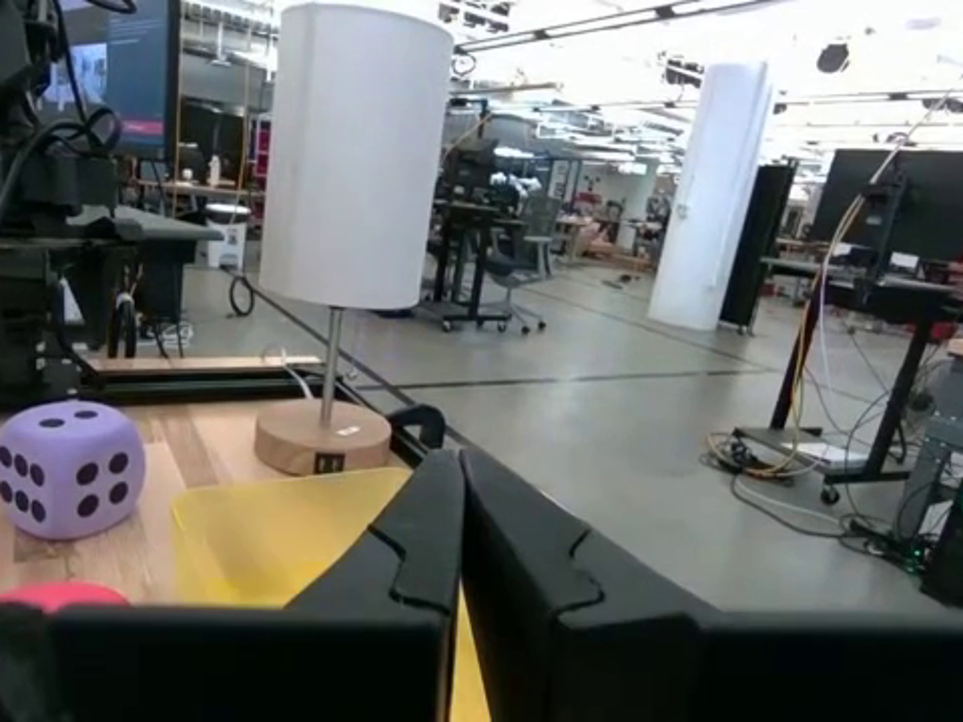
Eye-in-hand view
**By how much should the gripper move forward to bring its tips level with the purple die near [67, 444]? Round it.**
For the fingertips to be even with the purple die near [67, 444], the arm must advance 31 centimeters.

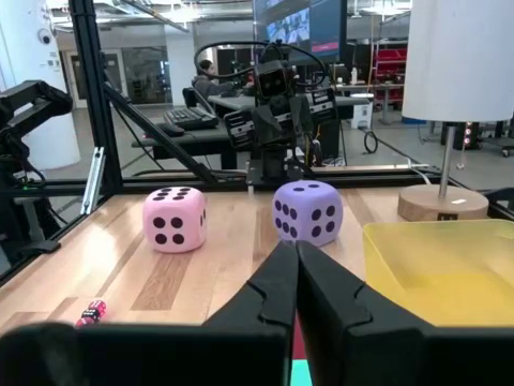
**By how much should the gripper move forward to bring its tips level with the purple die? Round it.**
For the fingertips to be even with the purple die, the arm must advance 36 centimeters.

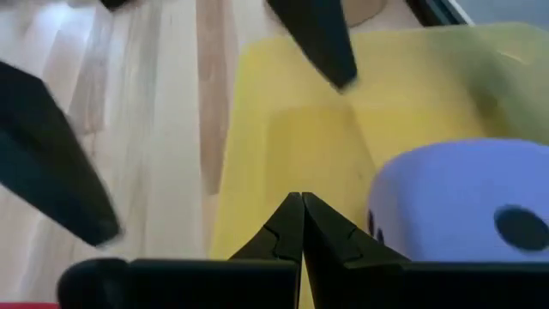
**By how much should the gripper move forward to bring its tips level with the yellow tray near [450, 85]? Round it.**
For the fingertips to be even with the yellow tray, the arm must advance 14 centimeters.

